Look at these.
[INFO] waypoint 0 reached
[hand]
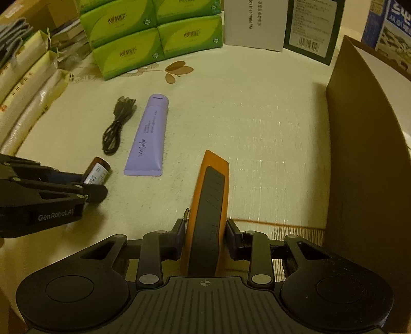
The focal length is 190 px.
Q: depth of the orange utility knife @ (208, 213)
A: about 135 mm
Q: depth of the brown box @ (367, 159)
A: about 109 mm
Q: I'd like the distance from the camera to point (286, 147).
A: about 207 mm
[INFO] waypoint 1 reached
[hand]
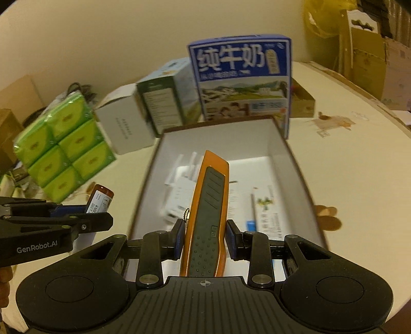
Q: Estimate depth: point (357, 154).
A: about 402 mm
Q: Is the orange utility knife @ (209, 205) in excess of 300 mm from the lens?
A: no
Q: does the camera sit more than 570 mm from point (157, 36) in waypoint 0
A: no
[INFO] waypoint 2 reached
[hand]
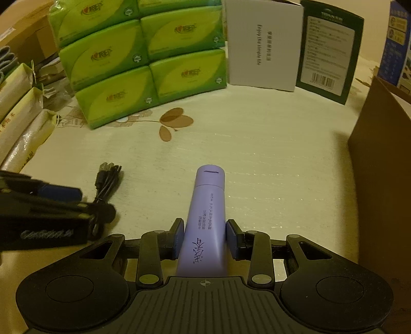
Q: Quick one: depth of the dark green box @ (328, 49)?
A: about 242 mm
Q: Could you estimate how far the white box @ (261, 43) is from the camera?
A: about 267 mm
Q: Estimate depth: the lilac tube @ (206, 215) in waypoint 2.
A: about 129 mm
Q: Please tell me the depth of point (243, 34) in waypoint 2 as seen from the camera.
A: about 260 mm
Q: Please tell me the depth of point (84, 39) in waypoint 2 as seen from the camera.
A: about 181 mm
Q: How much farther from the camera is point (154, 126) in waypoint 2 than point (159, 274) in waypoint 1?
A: 217 mm
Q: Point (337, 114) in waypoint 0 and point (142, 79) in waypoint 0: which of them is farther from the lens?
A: point (142, 79) in waypoint 0
